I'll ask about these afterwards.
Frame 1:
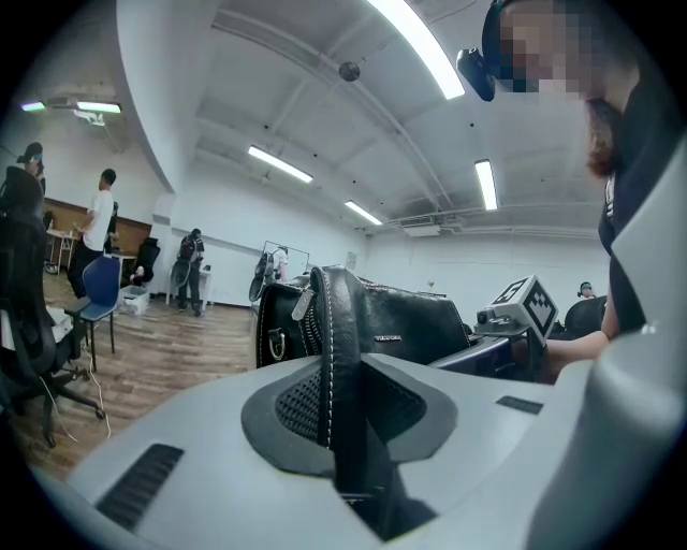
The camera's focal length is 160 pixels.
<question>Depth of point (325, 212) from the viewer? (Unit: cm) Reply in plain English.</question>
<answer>Point (325, 212) sits about 478 cm away.</answer>
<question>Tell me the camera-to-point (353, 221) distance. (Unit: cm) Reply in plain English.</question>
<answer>Around 511 cm.</answer>
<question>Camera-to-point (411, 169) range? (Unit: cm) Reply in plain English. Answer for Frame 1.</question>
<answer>It's 257 cm away.</answer>
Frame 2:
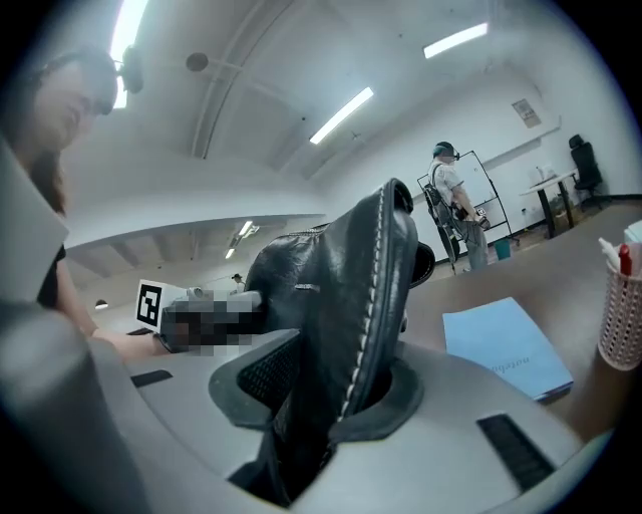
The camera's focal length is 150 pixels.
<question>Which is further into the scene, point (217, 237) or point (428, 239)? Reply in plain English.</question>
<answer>Probably point (217, 237).</answer>
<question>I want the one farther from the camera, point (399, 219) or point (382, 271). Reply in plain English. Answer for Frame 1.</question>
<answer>That's point (382, 271).</answer>
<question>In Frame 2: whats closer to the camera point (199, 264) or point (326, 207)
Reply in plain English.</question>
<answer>Point (326, 207) is the nearer one.</answer>
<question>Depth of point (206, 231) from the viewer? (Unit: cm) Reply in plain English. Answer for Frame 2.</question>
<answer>I'd say 449 cm.</answer>
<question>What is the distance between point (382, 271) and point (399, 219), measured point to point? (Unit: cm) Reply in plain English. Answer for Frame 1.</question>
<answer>Around 183 cm, point to point.</answer>
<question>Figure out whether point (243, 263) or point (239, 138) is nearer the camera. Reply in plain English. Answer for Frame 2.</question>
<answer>Point (239, 138) sits closer.</answer>
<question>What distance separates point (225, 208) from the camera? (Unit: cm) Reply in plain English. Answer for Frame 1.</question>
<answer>Roughly 306 cm from the viewpoint.</answer>
